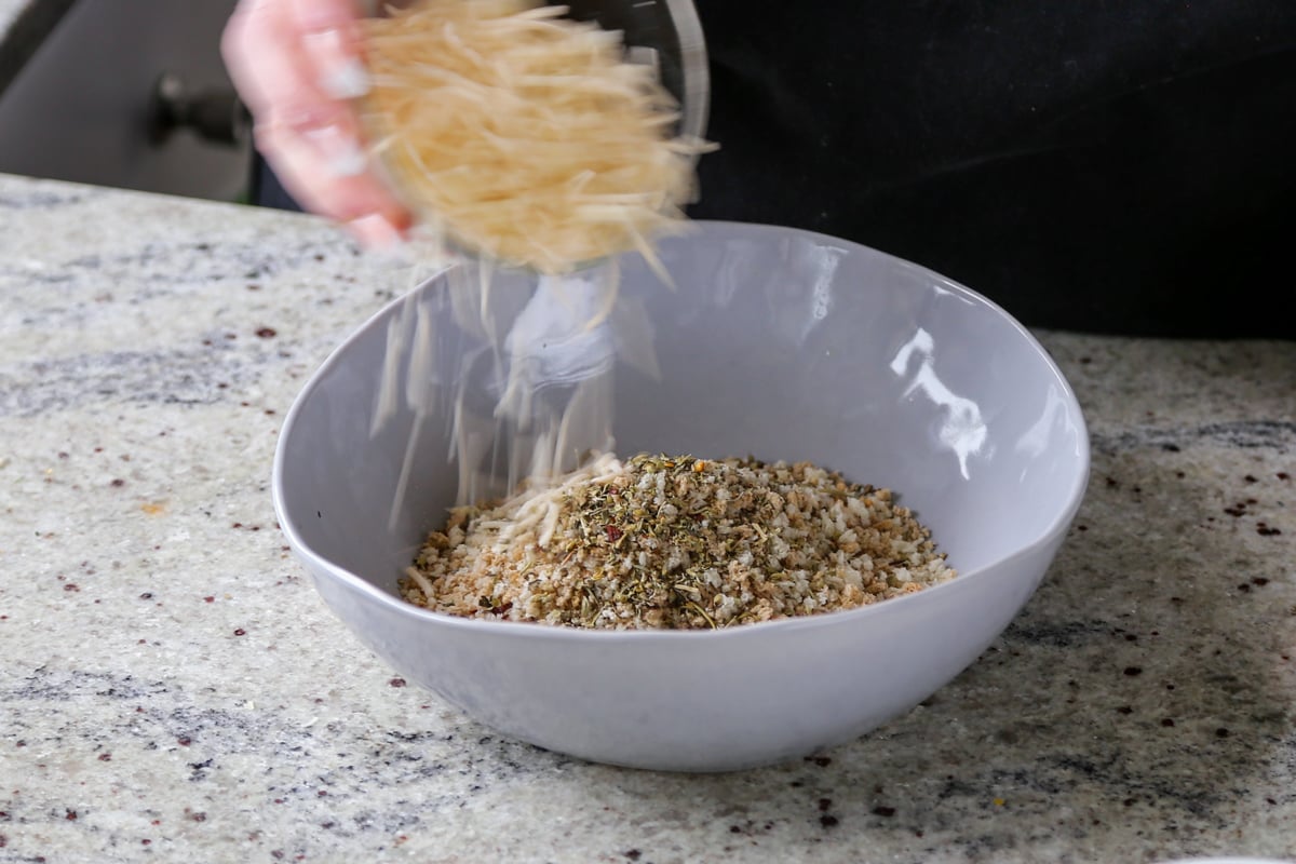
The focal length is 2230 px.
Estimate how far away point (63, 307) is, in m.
0.850
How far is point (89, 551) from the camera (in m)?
0.718
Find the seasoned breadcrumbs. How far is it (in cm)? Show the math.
Position in the image: (676, 548)
Edges: (416, 559), (929, 537)
Span in the image = sqrt((929 - 416)^2 + (559 - 537)^2) = 513 px
Actual span ≈ 15.3 cm
Distance = focal length * actual span / span in the image = 2230 * 15.3 / 513 = 66.5 cm
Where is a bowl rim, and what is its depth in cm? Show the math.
Position in the image: (679, 634)
Edges: (278, 517), (1088, 453)
Span in the image = sqrt((1088 - 278)^2 + (517 - 453)^2) = 813 px
Actual span ≈ 22.0 cm
Distance = focal length * actual span / span in the image = 2230 * 22.0 / 813 = 60.3 cm
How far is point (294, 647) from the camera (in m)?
0.676
